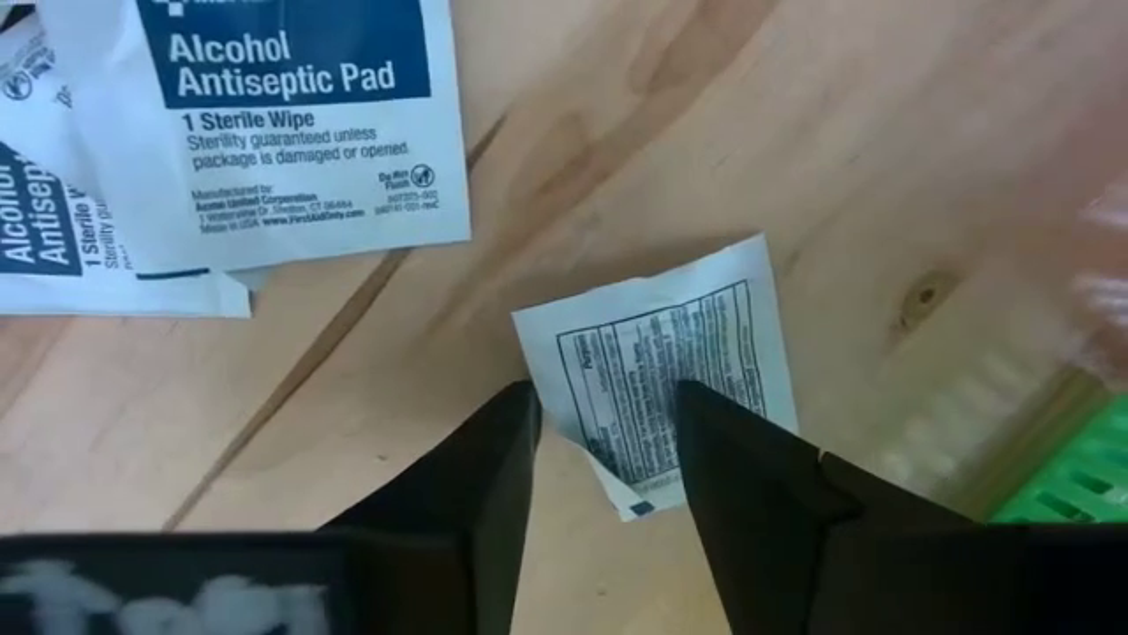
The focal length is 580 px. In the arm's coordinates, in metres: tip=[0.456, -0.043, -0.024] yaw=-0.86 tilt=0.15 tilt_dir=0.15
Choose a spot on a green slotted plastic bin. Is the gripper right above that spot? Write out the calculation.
Green slotted plastic bin: pixel (1076, 493)
Spot straight below the gripper: (617, 415)
Gap right in the image: about 0.107 m
Gap up in the image: about -0.026 m
Image right, in the arm's axes = (cos(yaw), sin(yaw)) = (cos(-0.86), sin(-0.86)) = (0.652, -0.758)
Image up, in the arm's axes = (-sin(yaw), cos(yaw)) = (0.758, 0.652)
Move = gap right * image right + gap up * image up = 0.107 * (0.652, -0.758) + (-0.026) * (0.758, 0.652) = (0.050, -0.098) m
New position = tip + move = (0.456, -0.043) + (0.050, -0.098) = (0.506, -0.141) m
Length of the move = sqrt(0.050^2 + (-0.098)^2) = 0.110 m
Lined up (within 0.02 m)? 0.110 >= 0.02, so no
